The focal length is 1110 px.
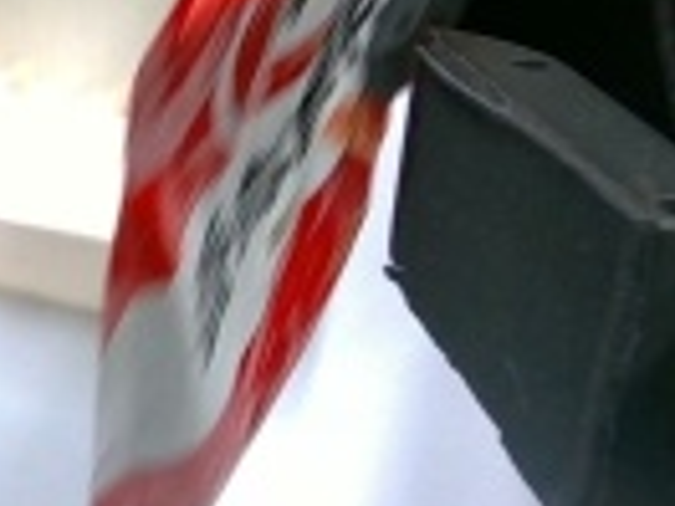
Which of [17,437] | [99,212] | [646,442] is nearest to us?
[646,442]

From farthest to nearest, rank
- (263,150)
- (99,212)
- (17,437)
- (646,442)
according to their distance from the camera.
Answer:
(99,212), (17,437), (263,150), (646,442)

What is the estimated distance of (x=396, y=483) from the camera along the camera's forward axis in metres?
0.405

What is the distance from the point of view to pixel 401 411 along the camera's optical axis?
428 millimetres

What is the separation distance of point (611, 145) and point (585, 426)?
0.071 feet

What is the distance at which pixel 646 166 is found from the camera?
0.092m

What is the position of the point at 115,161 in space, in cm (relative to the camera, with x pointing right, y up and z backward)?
(-10.0, 4.1, -49.3)

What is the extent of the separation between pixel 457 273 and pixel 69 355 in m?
0.328

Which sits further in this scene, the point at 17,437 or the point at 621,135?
the point at 17,437

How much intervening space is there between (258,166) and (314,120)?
0.084 ft

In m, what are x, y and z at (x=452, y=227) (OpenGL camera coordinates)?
(0.010, 0.002, -0.107)

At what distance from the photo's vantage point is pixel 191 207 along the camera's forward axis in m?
0.198

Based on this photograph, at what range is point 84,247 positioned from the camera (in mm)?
391

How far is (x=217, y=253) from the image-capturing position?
213 mm

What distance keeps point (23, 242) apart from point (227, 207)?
202 millimetres

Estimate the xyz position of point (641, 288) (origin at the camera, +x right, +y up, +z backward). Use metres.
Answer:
(0.020, -0.002, -0.086)

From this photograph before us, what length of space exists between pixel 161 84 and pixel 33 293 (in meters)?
0.262

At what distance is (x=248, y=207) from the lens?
222 millimetres

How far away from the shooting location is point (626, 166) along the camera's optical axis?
9.1cm

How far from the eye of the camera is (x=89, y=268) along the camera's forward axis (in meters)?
0.401

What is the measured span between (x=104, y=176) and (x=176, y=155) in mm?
305
